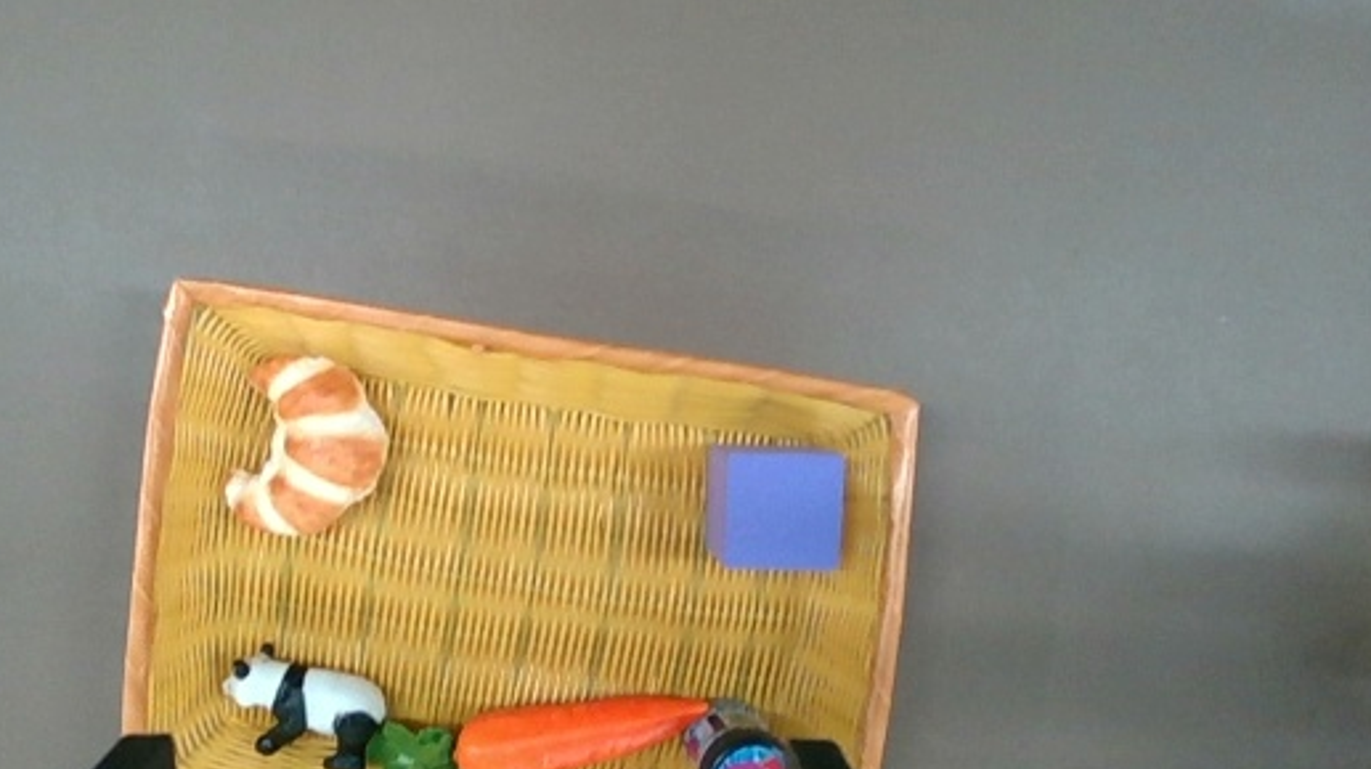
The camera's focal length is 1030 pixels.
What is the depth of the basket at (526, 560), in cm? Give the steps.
Actual size ≈ 39.6 cm
Edges: (138, 543), (892, 660)
Size in pixels = sqrt((892 - 138)^2 + (660 - 543)^2) = 763 px
Distance from the camera = focal length * actual size / size in pixels = 1030 * 39.6 / 763 = 53.5 cm
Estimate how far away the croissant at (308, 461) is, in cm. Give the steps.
Actual size ≈ 9.5 cm
Edges: (292, 535), (331, 361)
Size in pixels = sqrt((331 - 292)^2 + (535 - 361)^2) = 178 px
Distance from the camera = focal length * actual size / size in pixels = 1030 * 9.5 / 178 = 55.0 cm
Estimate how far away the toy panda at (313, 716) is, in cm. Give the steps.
Actual size ≈ 8.7 cm
Edges: (223, 684), (370, 737)
Size in pixels = sqrt((370 - 223)^2 + (737 - 684)^2) = 156 px
Distance from the camera = focal length * actual size / size in pixels = 1030 * 8.7 / 156 = 57.4 cm
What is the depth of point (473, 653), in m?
0.59
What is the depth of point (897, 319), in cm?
59.5
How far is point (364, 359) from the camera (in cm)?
56.7
